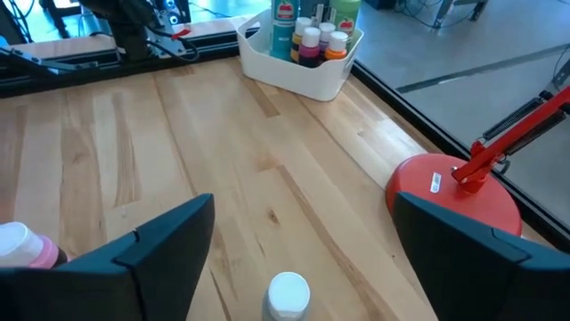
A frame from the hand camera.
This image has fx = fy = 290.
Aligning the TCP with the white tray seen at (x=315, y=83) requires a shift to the right.
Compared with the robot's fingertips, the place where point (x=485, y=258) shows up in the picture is lower.
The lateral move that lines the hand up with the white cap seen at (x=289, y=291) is 0.007 meters left.
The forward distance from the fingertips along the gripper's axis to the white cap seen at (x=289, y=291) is 0.046 meters.
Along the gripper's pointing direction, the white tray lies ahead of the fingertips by 0.385 meters.
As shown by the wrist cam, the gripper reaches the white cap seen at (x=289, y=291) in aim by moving down.
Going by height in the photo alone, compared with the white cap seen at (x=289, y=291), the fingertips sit higher.
